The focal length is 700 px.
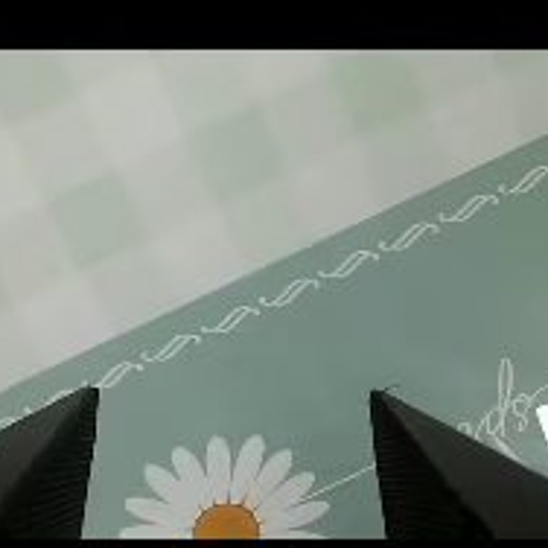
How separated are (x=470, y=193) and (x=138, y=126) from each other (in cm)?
17.5

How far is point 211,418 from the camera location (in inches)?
14.85

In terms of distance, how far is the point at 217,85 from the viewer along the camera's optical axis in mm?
345

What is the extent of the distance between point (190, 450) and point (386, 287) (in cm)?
13.8

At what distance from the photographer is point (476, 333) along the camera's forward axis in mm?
389

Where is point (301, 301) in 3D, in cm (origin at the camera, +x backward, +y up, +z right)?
(-37.2, -1.5, 1.5)

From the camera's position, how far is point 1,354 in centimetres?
35.6

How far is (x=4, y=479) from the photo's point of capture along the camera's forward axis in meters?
0.081

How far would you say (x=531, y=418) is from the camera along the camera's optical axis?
404 mm

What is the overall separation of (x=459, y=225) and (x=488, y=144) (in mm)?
44

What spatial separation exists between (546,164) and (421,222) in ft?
0.238

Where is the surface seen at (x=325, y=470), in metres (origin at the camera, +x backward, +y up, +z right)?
(-0.393, -0.111, 0.029)

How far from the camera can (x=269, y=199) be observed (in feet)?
1.177

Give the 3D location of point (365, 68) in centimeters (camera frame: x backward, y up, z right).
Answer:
(-35.3, 10.2, 4.5)

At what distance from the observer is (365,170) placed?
36.4 cm

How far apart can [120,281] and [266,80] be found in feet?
0.407

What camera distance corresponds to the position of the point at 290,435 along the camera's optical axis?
0.386 m

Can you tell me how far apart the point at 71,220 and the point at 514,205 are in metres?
0.231
